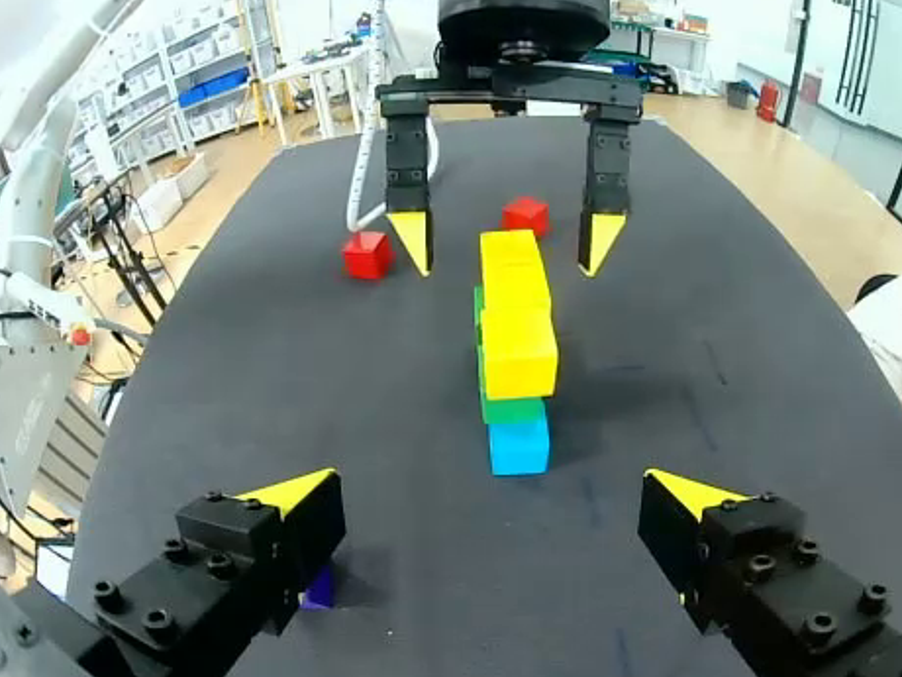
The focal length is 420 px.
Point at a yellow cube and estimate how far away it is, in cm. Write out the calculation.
Position in the image: (518, 336)
Edges: (517, 309), (523, 397)
Apparent span = √((523 - 517)² + (397 - 309)²) = 88 px
Actual span ≈ 3.8 cm
Depth = focal length × actual span / apparent span = 420 × 3.8 / 88 = 18.1 cm
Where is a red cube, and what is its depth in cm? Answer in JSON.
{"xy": [369, 252], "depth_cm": 32.3}
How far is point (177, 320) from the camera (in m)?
0.32
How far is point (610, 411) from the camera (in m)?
0.25
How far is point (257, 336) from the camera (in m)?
0.30
